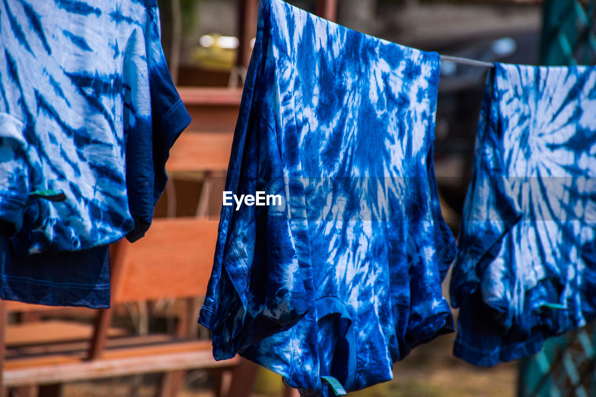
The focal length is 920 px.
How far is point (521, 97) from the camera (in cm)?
183.8
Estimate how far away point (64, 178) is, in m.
1.46
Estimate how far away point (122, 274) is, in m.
2.04
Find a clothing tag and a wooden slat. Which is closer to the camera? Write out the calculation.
Clothing tag: pixel (49, 195), depth ≈ 143.3 cm
Wooden slat: pixel (111, 364), depth ≈ 207.2 cm
Compare the depths: 143.3 < 207.2
Closer to the camera: clothing tag
